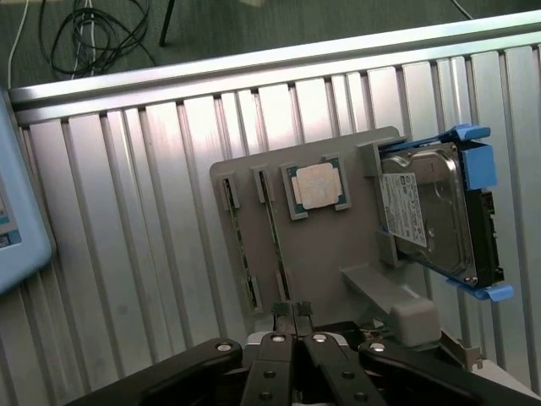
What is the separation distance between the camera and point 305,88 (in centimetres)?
35.1

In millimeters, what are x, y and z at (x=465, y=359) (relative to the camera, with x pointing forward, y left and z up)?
(254, -151, -117)

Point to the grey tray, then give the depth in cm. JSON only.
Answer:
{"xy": [330, 254], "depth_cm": 35.6}

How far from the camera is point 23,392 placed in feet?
1.161

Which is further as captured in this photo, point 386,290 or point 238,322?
point 238,322

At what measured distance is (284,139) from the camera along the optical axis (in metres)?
0.352

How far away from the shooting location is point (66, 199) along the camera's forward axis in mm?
344

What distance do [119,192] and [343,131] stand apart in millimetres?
246

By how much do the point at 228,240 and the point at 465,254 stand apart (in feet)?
0.712

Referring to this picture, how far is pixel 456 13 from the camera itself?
3.939ft

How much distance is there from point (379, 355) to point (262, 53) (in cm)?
32.6

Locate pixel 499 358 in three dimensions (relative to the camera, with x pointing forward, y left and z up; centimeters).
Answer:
(39.2, -27.4, -18.0)

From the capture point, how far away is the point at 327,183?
33.8 cm

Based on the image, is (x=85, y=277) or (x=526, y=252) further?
(x=526, y=252)

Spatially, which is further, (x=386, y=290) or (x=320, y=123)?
(x=320, y=123)

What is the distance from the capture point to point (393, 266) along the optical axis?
1.190 feet

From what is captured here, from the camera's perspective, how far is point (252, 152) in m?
0.351

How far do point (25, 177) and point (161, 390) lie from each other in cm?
31.7
